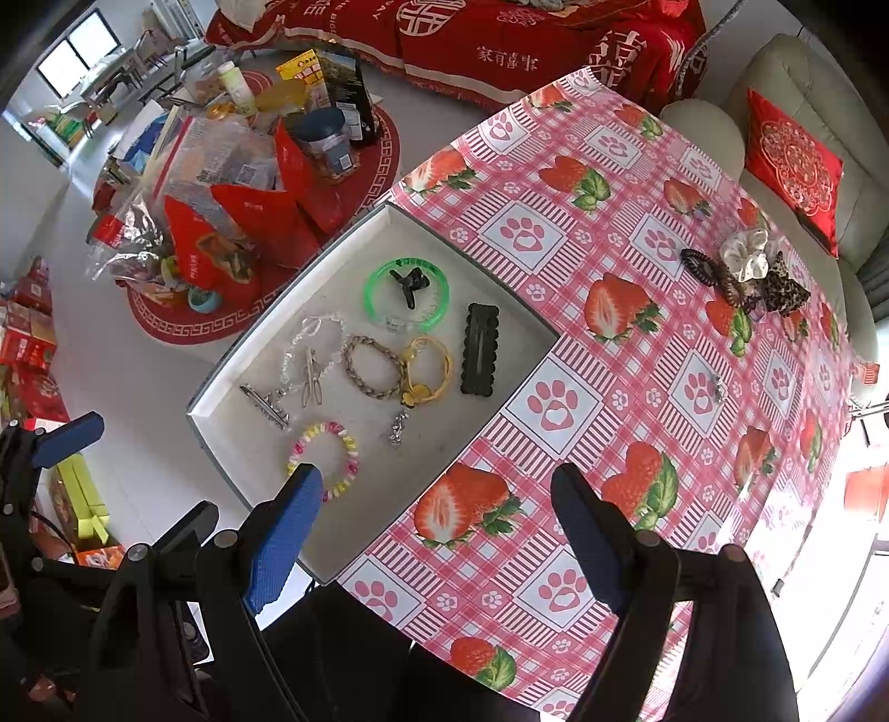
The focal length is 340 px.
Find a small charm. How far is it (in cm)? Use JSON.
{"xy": [399, 420], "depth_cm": 28.8}
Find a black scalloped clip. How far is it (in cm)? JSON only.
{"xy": [479, 352], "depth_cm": 29.3}
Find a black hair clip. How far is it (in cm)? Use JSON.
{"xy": [415, 281], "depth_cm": 29.6}
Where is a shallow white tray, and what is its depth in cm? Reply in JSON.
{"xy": [245, 445], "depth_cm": 29.3}
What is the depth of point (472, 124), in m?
1.006
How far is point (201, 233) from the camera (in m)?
0.408
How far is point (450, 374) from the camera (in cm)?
28.9
